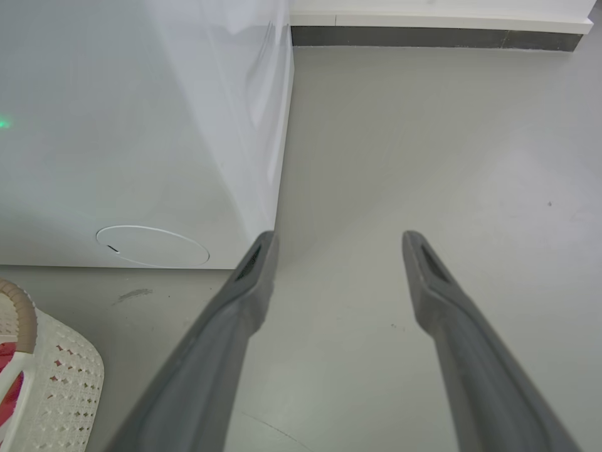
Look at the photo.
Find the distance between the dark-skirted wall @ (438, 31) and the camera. 0.679 meters.
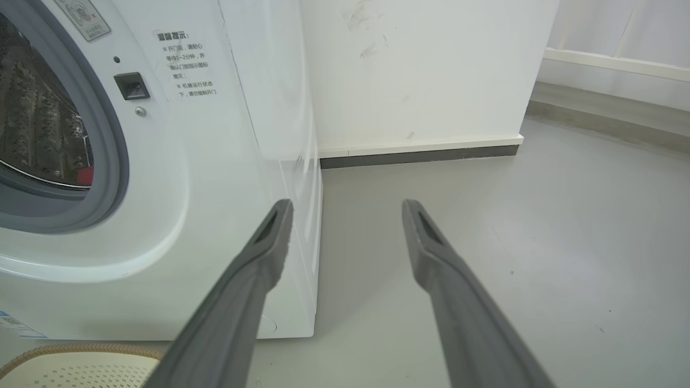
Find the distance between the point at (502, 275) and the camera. 0.598 meters.
